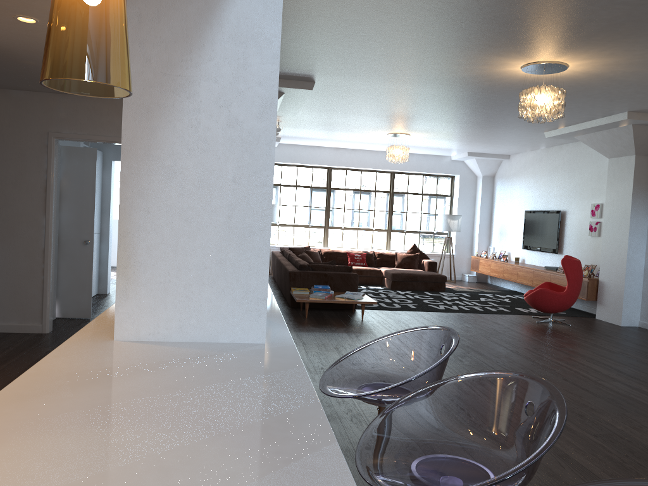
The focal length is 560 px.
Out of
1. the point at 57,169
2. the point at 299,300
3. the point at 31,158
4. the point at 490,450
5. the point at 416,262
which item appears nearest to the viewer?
the point at 490,450

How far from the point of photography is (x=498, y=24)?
447 cm

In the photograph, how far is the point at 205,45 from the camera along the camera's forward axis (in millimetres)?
2218

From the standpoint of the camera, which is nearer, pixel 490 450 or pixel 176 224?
pixel 490 450

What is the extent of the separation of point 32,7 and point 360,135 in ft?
26.7

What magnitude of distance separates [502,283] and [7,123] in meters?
10.3

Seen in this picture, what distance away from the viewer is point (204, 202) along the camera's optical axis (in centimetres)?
225

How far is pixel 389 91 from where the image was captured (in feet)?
23.0

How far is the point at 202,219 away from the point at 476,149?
34.7 feet

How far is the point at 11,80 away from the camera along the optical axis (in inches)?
208

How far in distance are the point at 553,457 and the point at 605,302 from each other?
6.09 meters

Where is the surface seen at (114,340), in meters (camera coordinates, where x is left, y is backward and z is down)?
(0.83, -2.23, 0.39)

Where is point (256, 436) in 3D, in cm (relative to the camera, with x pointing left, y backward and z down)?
(16, -136, 47)

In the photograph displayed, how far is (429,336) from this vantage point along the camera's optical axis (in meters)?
2.14

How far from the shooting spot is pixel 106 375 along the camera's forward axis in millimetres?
1772

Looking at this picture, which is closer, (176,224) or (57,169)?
(176,224)

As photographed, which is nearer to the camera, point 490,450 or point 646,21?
point 490,450

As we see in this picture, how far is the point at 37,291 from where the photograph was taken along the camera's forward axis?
587 centimetres

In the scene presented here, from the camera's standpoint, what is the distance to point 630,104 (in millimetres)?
6961

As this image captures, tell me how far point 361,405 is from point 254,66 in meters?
2.78

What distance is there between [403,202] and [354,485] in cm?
1287

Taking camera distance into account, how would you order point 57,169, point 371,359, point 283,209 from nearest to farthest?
point 371,359
point 57,169
point 283,209

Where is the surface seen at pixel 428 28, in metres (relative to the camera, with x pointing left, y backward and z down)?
(-0.86, -4.65, -1.77)
